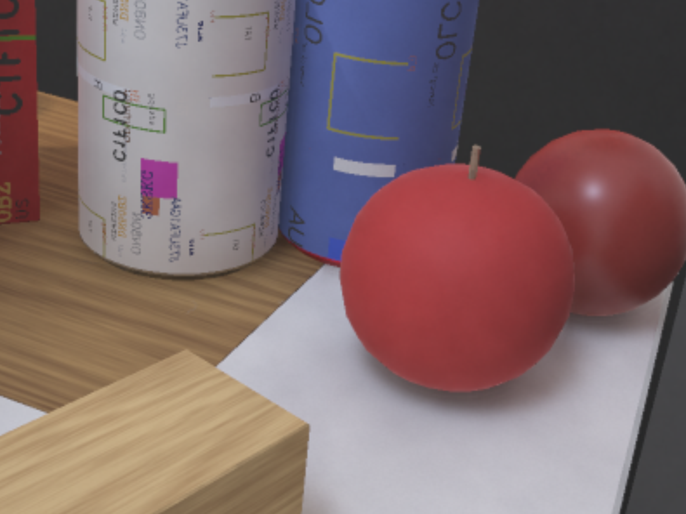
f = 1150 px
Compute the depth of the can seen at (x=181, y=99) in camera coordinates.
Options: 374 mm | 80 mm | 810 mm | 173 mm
374 mm
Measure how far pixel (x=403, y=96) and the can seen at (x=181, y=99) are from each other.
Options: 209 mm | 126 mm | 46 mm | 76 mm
76 mm
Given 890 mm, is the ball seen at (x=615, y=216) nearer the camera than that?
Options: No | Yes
Yes
